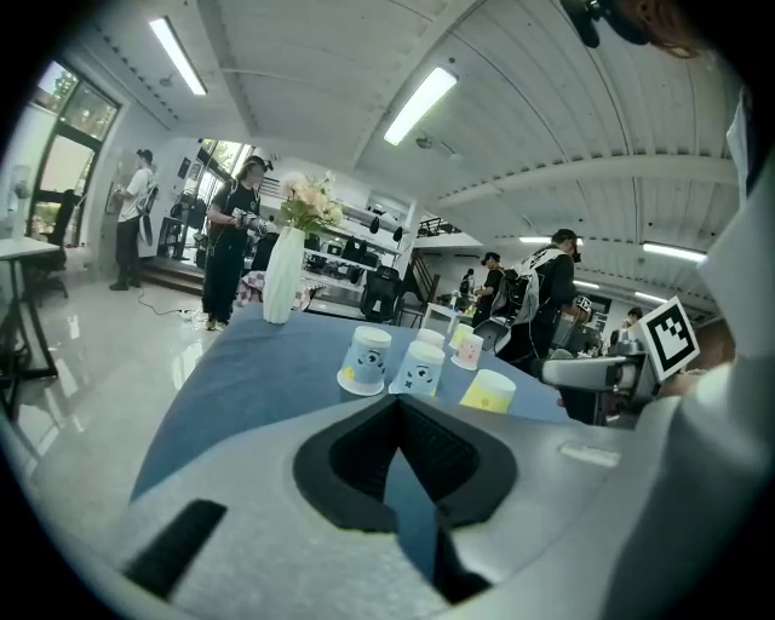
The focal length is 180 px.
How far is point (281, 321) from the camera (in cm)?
37.7
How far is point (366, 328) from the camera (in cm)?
27.6
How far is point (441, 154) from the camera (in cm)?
213.9
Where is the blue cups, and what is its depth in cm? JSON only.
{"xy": [366, 360], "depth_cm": 24.1}
